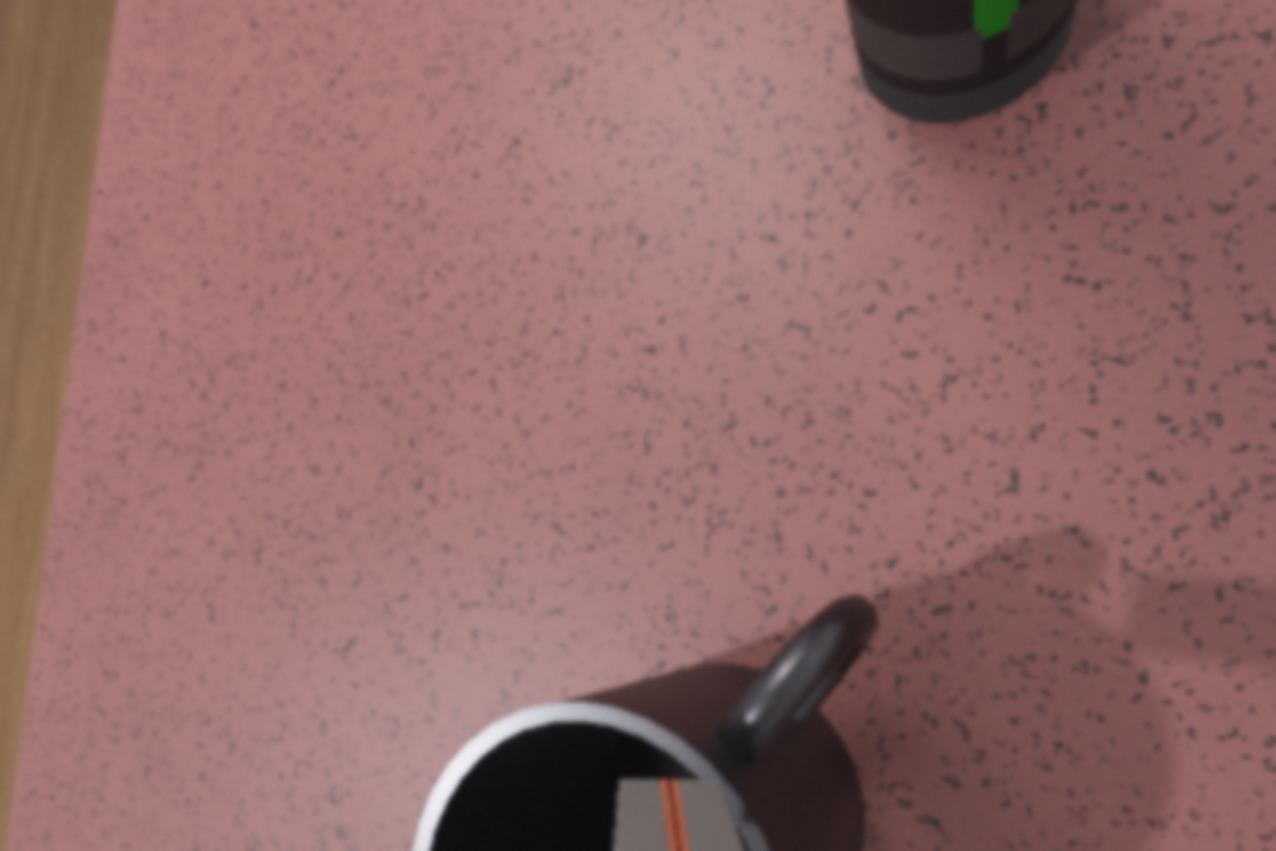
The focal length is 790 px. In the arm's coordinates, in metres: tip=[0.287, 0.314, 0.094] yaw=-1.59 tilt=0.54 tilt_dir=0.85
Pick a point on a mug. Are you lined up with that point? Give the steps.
Mug: pixel (559, 793)
Spot straight below the gripper: (802, 722)
Error right in the picture ~ -0.060 m
Error up in the picture ~ -0.017 m
Picture right, in the arm's axes = (cos(yaw), sin(yaw)) = (cos(-1.59), sin(-1.59)) = (-0.019, -1.000)
Picture up, in the arm's axes = (-sin(yaw), cos(yaw)) = (1.000, -0.019)
Move = error right * picture right + error up * picture up = -0.060 * (-0.019, -1.000) + (-0.017) * (1.000, -0.019) = (-0.016, 0.060) m
New position = tip + move = (0.287, 0.314) + (-0.016, 0.060) = (0.271, 0.374) m
Distance to move = sqrt((-0.016)**2 + 0.060**2) = 0.062 m
Lined up (within 0.02 m)? 0.062 >= 0.02, so no
